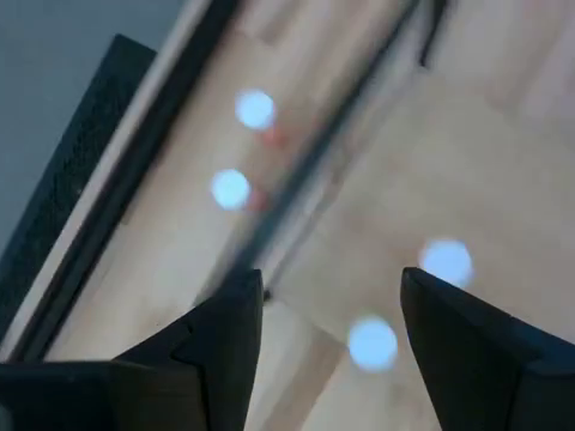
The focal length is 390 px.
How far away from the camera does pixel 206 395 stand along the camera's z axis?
0.061m

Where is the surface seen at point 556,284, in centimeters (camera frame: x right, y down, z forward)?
(17.5, 4.5, 24.6)

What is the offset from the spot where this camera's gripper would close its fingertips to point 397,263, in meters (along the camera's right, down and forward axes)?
(0.062, 0.013, 0.154)

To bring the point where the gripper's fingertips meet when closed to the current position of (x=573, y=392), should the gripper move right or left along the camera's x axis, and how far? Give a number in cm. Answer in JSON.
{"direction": "right", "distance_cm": 2.3}

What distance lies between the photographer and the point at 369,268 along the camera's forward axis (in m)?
0.266

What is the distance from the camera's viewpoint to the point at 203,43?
342mm

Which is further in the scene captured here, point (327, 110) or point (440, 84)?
point (327, 110)

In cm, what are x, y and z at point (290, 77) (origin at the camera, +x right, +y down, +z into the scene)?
(0.3, -11.7, 32.9)

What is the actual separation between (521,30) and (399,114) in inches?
5.38

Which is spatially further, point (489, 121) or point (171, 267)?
point (171, 267)

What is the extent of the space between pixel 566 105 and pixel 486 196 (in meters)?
0.115

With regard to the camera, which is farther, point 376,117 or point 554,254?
point 376,117

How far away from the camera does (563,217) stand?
247 mm

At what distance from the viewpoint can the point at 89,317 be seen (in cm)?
34.5

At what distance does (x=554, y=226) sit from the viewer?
9.77 inches

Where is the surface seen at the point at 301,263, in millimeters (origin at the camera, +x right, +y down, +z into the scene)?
(10, 34, 274)

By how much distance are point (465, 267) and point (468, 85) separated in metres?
0.175

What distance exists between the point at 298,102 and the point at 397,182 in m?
0.115

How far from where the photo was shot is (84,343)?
345 millimetres

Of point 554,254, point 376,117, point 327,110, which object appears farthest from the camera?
point 327,110

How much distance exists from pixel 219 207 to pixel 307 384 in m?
0.163

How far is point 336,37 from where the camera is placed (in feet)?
1.065

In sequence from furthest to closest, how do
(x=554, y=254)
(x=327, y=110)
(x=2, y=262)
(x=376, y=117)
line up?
(x=2, y=262)
(x=327, y=110)
(x=376, y=117)
(x=554, y=254)

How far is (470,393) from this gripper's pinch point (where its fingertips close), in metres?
0.046

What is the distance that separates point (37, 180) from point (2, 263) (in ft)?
0.783

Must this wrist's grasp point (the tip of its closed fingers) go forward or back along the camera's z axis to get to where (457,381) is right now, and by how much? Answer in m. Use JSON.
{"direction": "back", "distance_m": 0.034}

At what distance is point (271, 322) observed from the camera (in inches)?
12.59
